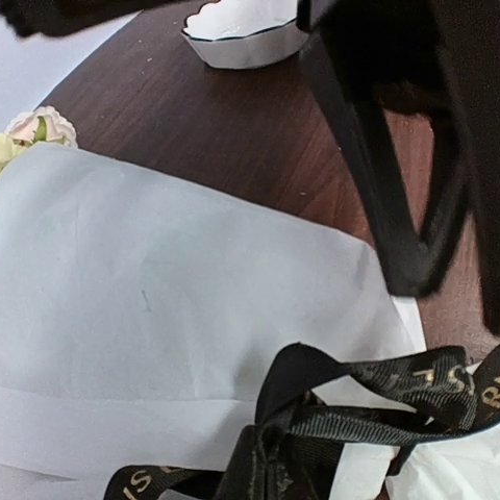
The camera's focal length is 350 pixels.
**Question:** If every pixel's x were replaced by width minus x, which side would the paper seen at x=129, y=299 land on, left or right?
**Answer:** Right

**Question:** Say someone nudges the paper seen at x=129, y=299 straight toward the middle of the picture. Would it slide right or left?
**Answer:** Right

